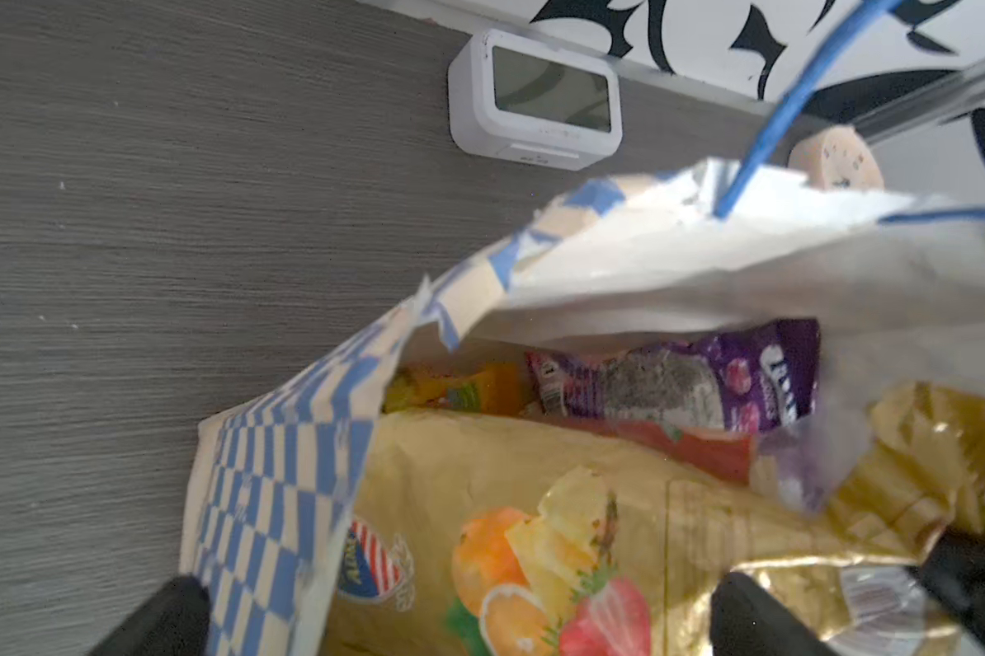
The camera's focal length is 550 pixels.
Input: Should the end effector go left or right so it's aligned with the white digital clock at column 534, row 96? Return JSON.
Output: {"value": "right"}
Input: Should the end effector go left or right so it's aligned with the purple packet at column 710, row 388? Return JSON.
Output: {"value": "right"}
Input: How far is the white digital clock at column 534, row 96 beyond where the jaws currently end, along the gripper axis, in centimeters? Return JSON.
Output: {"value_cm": 36.9}
Input: if the hand moves 7 cm straight ahead, does it still fall short of the purple packet at column 710, row 388
Return JSON.
Output: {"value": true}
